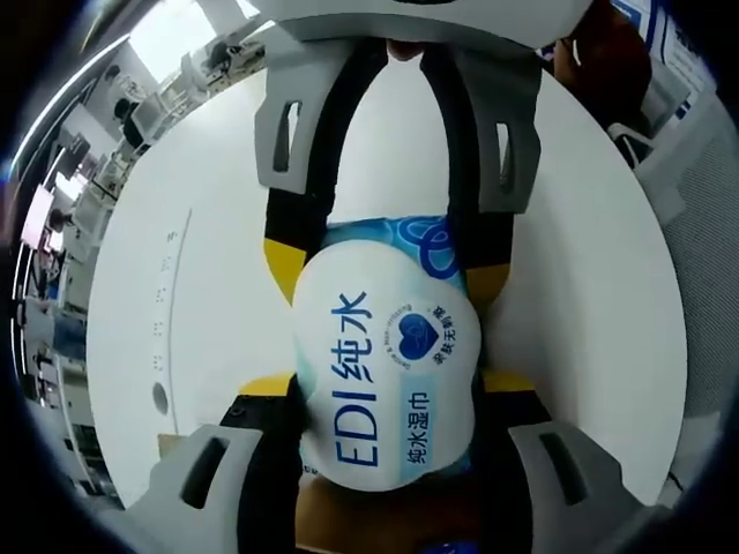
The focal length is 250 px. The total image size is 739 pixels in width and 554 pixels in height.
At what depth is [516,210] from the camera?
79mm

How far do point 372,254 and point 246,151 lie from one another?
0.28m

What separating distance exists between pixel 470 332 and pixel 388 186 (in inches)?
5.71

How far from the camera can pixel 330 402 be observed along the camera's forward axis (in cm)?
8.3

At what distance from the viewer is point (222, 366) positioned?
0.551 feet

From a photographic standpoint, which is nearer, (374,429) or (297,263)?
(374,429)

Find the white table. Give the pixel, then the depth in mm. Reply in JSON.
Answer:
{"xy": [185, 173], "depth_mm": 293}

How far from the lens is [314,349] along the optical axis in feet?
0.30

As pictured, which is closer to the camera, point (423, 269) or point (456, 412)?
point (456, 412)

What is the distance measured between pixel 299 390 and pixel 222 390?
13.7cm

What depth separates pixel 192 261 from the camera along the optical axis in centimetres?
21.6

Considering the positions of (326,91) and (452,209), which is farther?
(452,209)

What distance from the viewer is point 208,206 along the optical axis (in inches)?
9.46

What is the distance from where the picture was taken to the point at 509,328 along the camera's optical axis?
14.2 cm

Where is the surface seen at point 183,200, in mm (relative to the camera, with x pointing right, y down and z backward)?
(-292, -99, -264)

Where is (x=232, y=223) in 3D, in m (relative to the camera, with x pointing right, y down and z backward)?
(-0.153, -0.046, -0.219)

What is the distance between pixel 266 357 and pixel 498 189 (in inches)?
7.24

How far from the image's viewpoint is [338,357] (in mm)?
86
